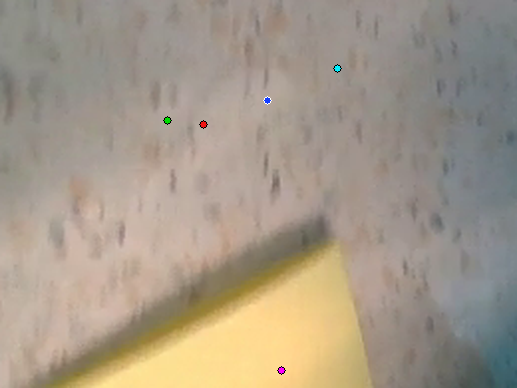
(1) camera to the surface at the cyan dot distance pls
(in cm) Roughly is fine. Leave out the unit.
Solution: 15
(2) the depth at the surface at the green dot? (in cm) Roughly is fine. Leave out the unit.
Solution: 13
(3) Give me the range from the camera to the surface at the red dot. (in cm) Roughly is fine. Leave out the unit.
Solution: 14
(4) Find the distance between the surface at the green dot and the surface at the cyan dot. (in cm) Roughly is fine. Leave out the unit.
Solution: 4
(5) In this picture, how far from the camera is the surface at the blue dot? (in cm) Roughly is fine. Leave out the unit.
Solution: 14
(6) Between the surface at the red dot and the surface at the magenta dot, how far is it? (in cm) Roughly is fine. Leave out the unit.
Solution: 5
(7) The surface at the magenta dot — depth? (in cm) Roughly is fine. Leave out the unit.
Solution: 16
